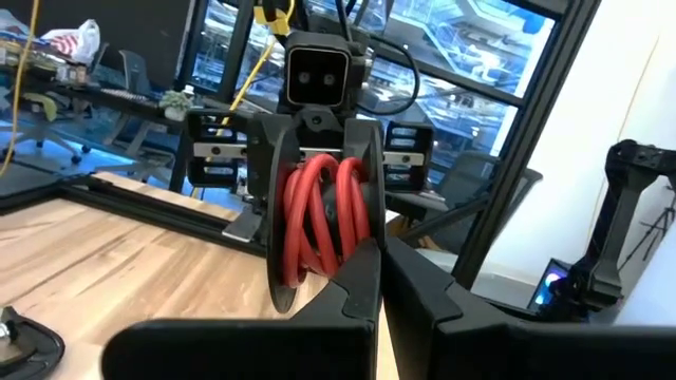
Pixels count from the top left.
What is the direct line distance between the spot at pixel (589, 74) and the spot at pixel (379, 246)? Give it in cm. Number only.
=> 307.7
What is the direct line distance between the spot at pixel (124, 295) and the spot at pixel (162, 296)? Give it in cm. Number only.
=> 4.2
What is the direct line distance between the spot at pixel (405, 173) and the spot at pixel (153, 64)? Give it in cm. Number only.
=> 344.8
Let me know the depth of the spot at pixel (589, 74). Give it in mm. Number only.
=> 2443
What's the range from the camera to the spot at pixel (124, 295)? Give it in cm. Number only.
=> 41.0
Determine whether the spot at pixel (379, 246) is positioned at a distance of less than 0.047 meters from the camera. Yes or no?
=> no
